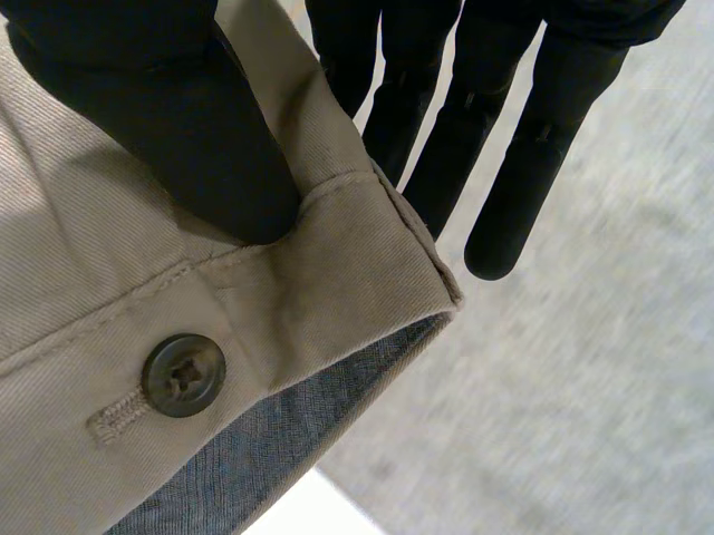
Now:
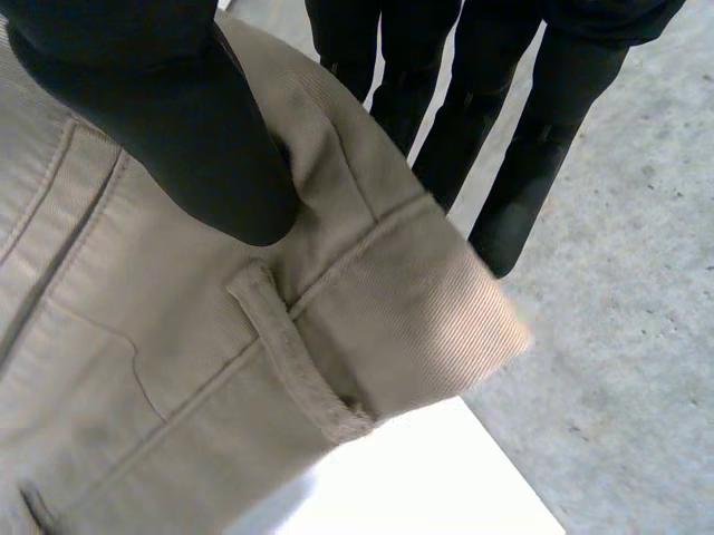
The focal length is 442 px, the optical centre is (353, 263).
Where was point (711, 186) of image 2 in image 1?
[569, 284]
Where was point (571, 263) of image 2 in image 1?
[472, 377]
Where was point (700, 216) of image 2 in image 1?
[569, 312]
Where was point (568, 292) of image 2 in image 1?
[476, 407]
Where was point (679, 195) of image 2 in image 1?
[547, 296]
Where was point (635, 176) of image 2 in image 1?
[505, 284]
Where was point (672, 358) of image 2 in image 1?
[588, 455]
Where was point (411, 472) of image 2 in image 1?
out of view
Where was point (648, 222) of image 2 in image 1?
[528, 324]
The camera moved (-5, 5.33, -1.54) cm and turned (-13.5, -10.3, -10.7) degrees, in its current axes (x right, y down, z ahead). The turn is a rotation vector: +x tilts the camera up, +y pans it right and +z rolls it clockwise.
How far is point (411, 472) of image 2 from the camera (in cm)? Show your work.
In image 1: out of view, so can't triangulate
Depth ≈ 47.2 cm
